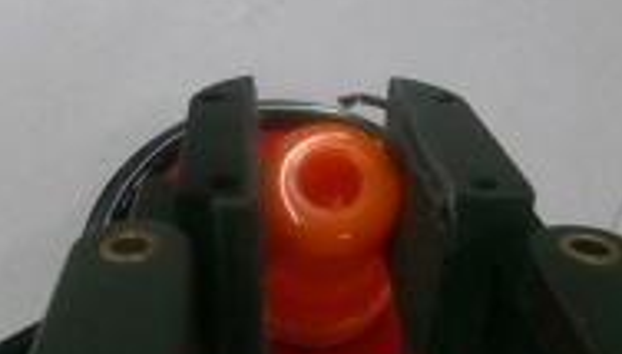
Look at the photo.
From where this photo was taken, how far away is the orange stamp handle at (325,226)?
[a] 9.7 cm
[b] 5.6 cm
a

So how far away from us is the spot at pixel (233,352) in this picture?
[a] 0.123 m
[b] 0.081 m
b

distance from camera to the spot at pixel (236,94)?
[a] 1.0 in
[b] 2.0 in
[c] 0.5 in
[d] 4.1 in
d

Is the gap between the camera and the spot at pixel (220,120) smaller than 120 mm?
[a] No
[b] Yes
b

